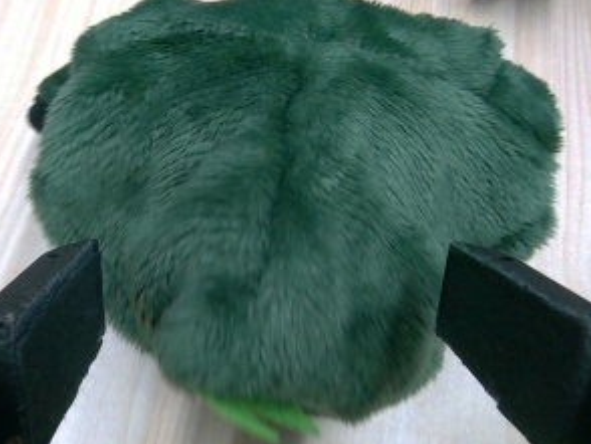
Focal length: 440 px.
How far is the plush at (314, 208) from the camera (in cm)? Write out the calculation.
True span ~ 13.1 cm
Endpoints: (35, 208), (553, 208)
Apparent span = 553 - 35 = 518 px
Depth = focal length * true span / apparent span = 440 * 13.1 / 518 = 11.1 cm
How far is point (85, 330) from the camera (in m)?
0.087
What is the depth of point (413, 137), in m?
0.119
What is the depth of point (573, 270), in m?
0.163
